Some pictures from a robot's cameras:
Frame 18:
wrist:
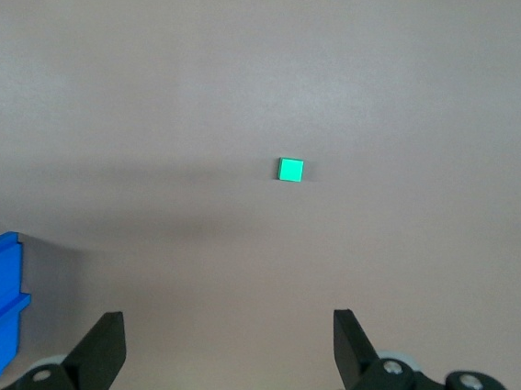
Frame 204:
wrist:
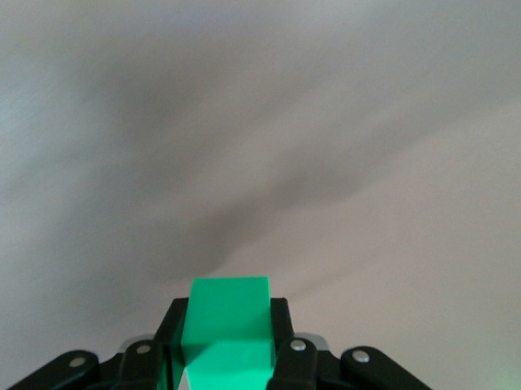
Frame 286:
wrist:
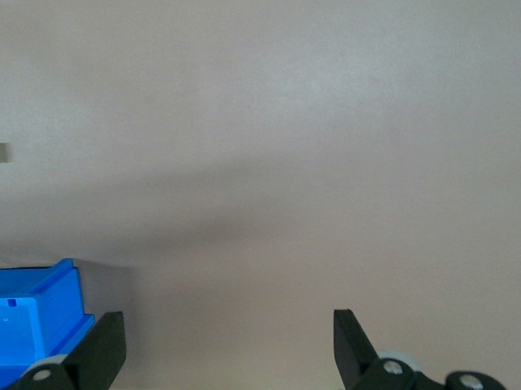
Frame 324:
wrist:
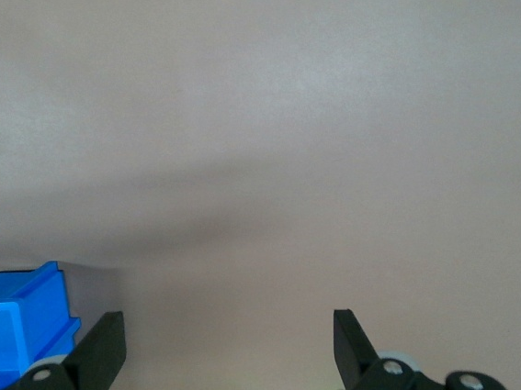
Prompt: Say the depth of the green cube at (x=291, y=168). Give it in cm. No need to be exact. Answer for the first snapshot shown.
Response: 59 centimetres.

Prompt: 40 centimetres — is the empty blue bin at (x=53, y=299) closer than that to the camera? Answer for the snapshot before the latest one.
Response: No.

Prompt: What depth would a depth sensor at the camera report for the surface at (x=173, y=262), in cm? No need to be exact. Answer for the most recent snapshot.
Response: 65 centimetres.

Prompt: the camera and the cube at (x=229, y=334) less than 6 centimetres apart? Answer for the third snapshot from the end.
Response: No.

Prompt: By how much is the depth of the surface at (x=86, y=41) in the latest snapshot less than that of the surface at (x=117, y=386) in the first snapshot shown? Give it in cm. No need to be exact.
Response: 12 centimetres.

